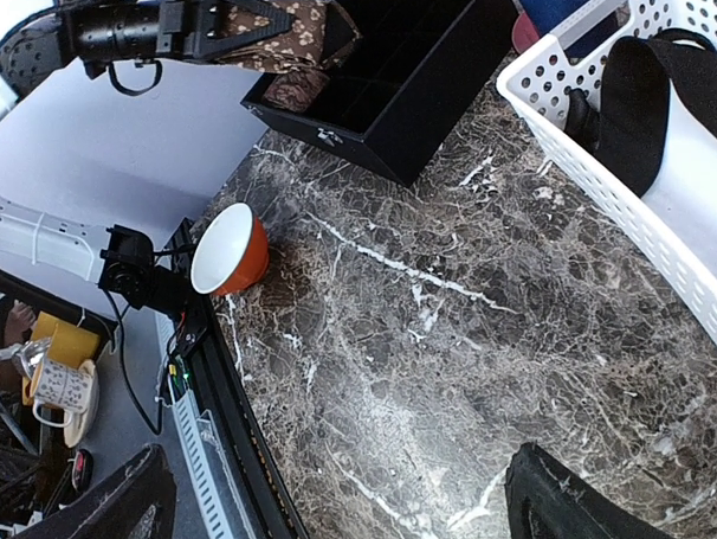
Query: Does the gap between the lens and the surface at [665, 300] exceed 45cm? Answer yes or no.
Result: no
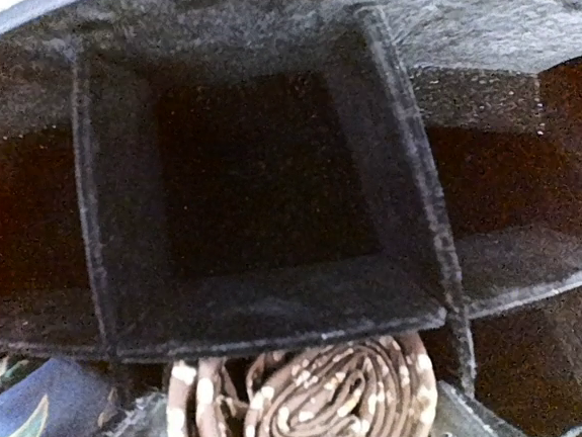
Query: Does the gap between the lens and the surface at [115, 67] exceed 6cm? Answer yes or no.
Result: yes
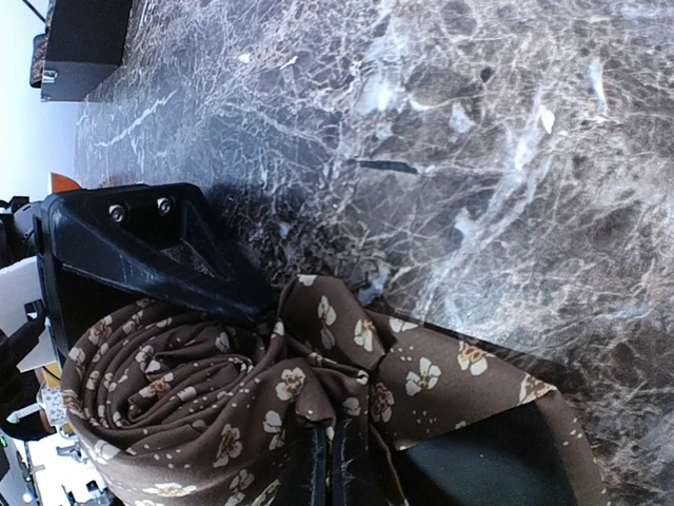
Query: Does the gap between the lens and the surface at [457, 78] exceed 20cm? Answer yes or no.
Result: no
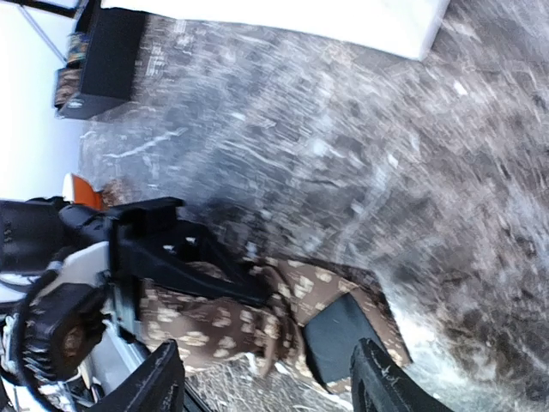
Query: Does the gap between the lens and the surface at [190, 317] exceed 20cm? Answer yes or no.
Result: no
